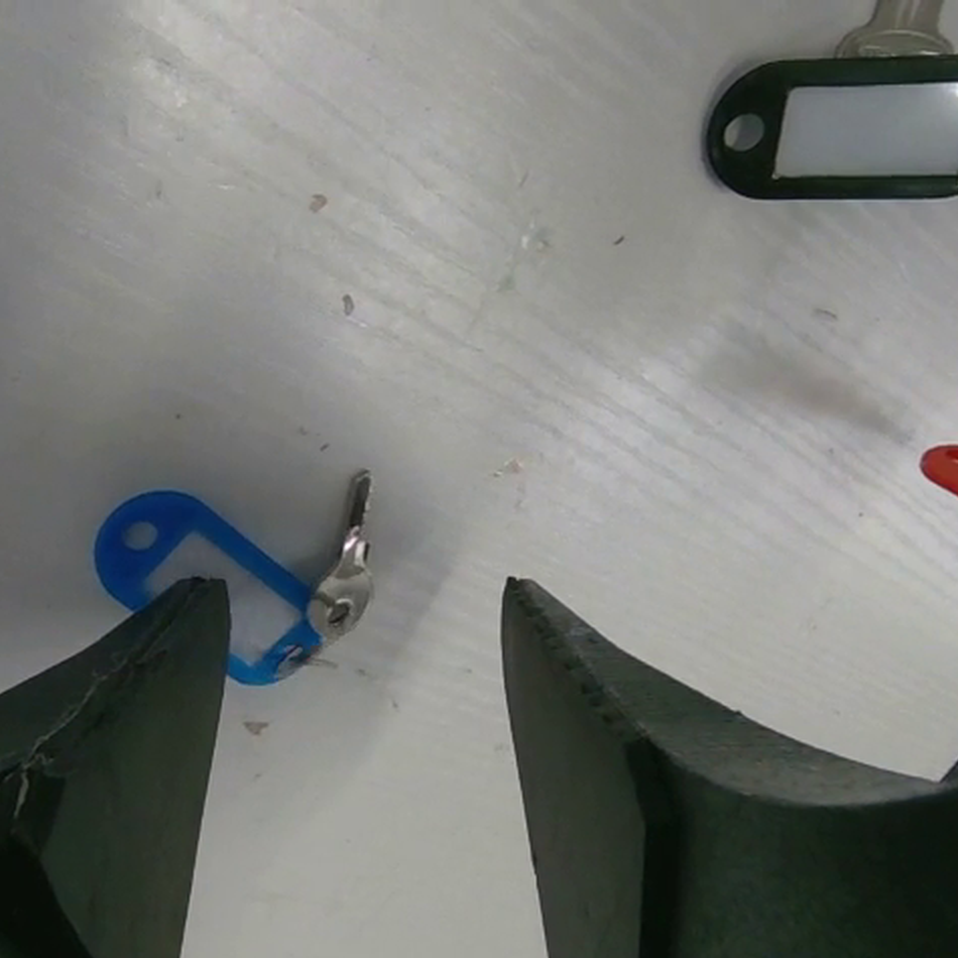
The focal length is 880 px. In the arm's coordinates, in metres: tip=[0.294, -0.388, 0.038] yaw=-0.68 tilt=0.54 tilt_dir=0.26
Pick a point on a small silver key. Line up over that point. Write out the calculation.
Small silver key: pixel (343, 589)
Where the gripper would land: (332, 552)
Error right in the image ≈ 0.002 m
Error up in the image ≈ -0.009 m
Image right, in the arm's axes = (cos(yaw), sin(yaw)) = (cos(-0.68), sin(-0.68)) = (0.778, -0.629)
Image up, in the arm's axes = (-sin(yaw), cos(yaw)) = (0.629, 0.778)
Move = error right * image right + error up * image up = 0.002 * (0.778, -0.629) + (-0.009) * (0.629, 0.778) = (-0.004, -0.008) m
New position = tip + move = (0.294, -0.388) + (-0.004, -0.008) = (0.290, -0.396) m
Distance to move = sqrt((-0.004)^2 + (-0.008)^2) = 0.009 m
Lined up to begin with (within 0.02 m)? 0.009 < 0.02, so yes
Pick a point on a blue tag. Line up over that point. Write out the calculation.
Blue tag: pixel (160, 519)
Where the gripper would land: (332, 552)
Error right in the image ≈ -0.031 m
Error up in the image ≈ 0.012 m
Image right, in the arm's axes = (cos(yaw), sin(yaw)) = (cos(-0.68), sin(-0.68)) = (0.778, -0.629)
Image up, in the arm's axes = (-sin(yaw), cos(yaw)) = (0.629, 0.778)
Move = error right * image right + error up * image up = -0.031 * (0.778, -0.629) + 0.012 * (0.629, 0.778) = (-0.017, 0.029) m
New position = tip + move = (0.294, -0.388) + (-0.017, 0.029) = (0.277, -0.359) m
Distance to move = sqrt((-0.017)^2 + 0.029^2) = 0.034 m
Lined up to begin with (within 0.02 m)? 0.034 >= 0.02, so no
